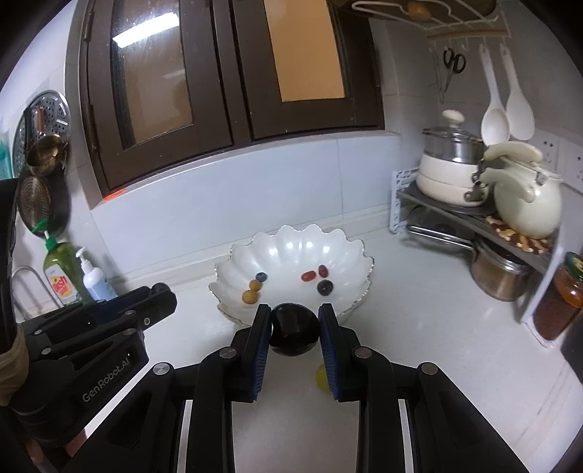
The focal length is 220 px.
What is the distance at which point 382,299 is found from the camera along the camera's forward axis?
37.3 centimetres

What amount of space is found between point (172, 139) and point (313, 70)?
14.62 inches

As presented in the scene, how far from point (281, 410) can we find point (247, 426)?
0.05 meters

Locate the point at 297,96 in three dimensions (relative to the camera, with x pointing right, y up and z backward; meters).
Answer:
(0.007, 0.363, -0.439)

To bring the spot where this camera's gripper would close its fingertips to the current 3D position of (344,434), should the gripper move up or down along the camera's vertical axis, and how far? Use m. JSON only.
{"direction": "down", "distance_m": 0.183}

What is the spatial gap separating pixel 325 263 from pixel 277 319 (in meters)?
0.35

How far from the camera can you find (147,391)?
0.170ft

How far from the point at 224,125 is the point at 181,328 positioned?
433 millimetres

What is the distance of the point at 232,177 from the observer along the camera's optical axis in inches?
16.83

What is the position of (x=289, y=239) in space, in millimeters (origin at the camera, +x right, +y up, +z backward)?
(-11, 23, -493)

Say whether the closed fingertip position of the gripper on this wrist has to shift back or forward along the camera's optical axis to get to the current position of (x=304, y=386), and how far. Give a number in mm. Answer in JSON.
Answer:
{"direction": "forward", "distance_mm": 134}

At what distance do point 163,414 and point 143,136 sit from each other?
0.56 meters

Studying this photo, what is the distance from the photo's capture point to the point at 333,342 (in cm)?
8.7

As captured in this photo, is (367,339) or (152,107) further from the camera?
(152,107)

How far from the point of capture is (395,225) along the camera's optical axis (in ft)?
1.71

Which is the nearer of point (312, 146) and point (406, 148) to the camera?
point (312, 146)

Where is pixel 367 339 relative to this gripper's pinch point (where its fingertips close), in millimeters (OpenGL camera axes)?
(109, -99, -182)

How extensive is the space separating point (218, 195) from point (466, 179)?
49.7 centimetres

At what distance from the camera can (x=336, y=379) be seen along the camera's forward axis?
0.07 meters

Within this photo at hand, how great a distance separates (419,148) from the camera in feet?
1.64

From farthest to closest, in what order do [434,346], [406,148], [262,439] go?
[406,148], [434,346], [262,439]

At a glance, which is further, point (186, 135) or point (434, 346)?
point (186, 135)

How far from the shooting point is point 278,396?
0.25 metres

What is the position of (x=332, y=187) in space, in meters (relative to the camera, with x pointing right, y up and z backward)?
(0.088, 0.145, -0.500)

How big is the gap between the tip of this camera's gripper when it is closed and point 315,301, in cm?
26.4

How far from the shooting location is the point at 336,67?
42.2 cm

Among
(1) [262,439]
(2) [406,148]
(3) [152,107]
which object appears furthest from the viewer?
(2) [406,148]
